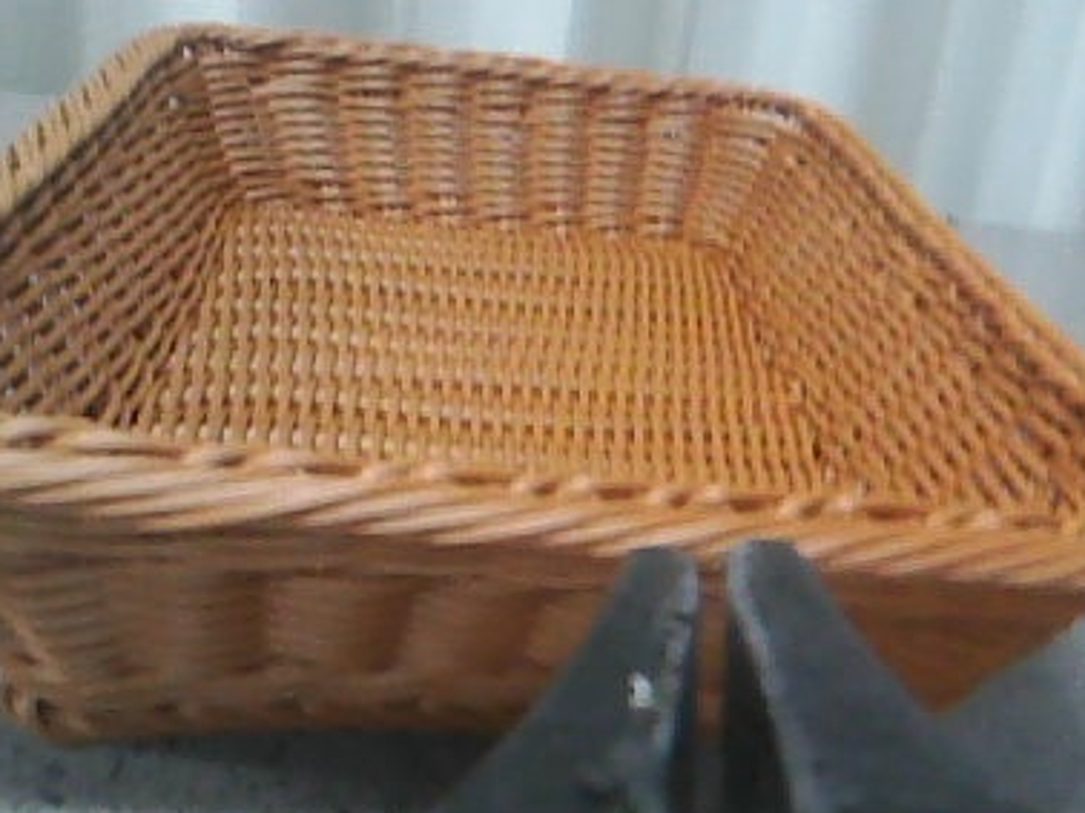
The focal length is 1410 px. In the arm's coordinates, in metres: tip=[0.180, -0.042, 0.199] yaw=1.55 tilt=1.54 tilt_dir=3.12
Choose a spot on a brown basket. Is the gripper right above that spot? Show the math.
Brown basket: at (480, 512)
Where the gripper would land: below the picture
Offset right in the picture ≈ -0.025 m
Offset up in the picture ≈ 0.083 m
Picture right, in the arm's axes = (cos(yaw), sin(yaw)) = (cos(1.55), sin(1.55)) = (0.021, 1.000)
Picture up, in the arm's axes = (-sin(yaw), cos(yaw)) = (-1.000, 0.021)
Move = offset right * picture right + offset up * picture up = -0.025 * (0.021, 1.000) + 0.083 * (-1.000, 0.021) = (-0.084, -0.023) m
Target = tip + move = (0.180, -0.042) + (-0.084, -0.023) = (0.096, -0.065) m
Length of the move = sqrt((-0.084)^2 + (-0.023)^2) = 0.087 m
Lined up (within 0.02 m)? 0.087 >= 0.02, so no
